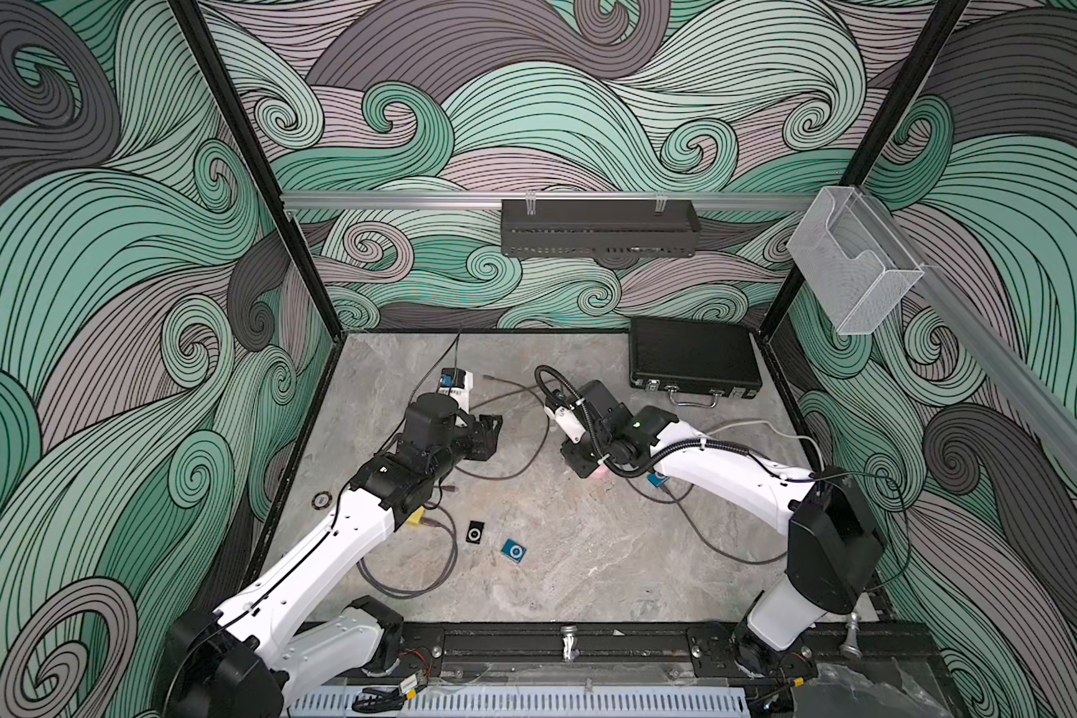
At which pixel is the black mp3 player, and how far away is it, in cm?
(476, 528), 87.7 cm
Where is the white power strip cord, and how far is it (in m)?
(791, 437), 1.026 m
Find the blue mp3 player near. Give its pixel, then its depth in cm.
(516, 552), 84.9 cm
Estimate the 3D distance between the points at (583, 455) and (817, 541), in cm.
37.4
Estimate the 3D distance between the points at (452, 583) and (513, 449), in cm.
30.2
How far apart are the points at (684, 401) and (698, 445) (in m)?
0.563
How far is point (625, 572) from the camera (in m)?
0.839
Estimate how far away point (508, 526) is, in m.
0.891
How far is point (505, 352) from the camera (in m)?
1.194
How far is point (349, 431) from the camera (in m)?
1.038
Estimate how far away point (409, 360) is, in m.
1.180
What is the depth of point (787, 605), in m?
0.556
